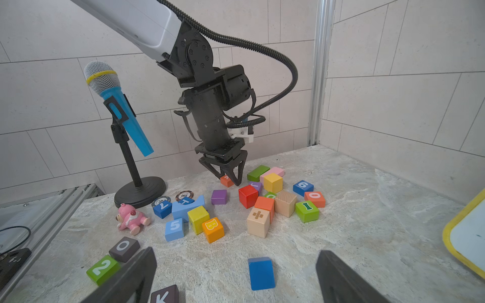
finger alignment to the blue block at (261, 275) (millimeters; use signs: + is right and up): [34, -133]
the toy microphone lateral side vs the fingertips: left
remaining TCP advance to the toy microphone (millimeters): 281
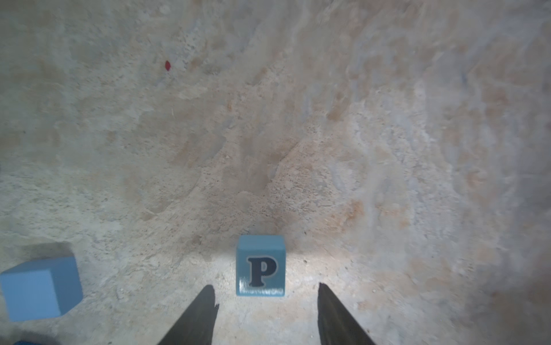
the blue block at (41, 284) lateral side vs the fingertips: left
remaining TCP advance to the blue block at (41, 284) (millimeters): 9
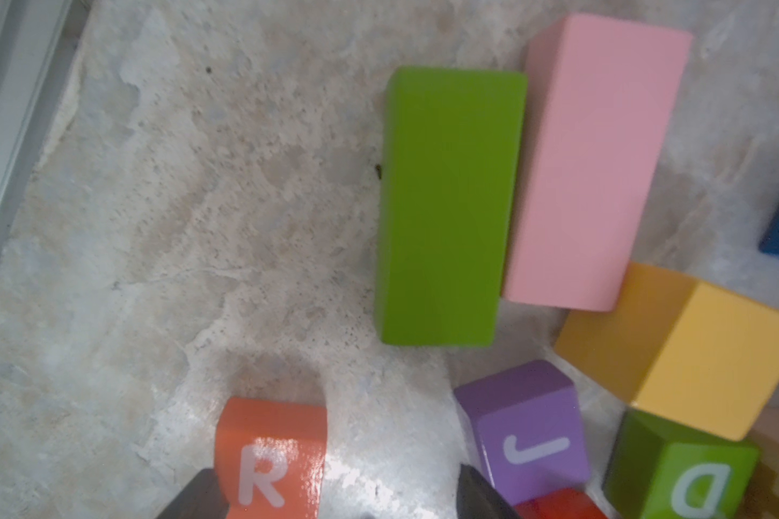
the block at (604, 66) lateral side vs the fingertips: right
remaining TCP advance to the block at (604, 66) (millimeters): 28
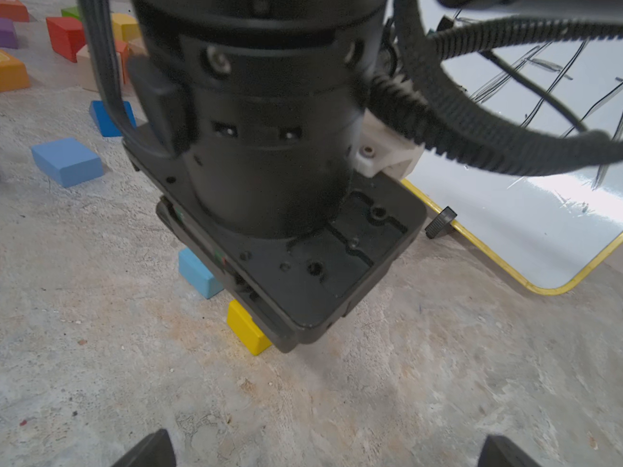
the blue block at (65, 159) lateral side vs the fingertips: left
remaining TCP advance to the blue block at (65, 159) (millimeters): 176
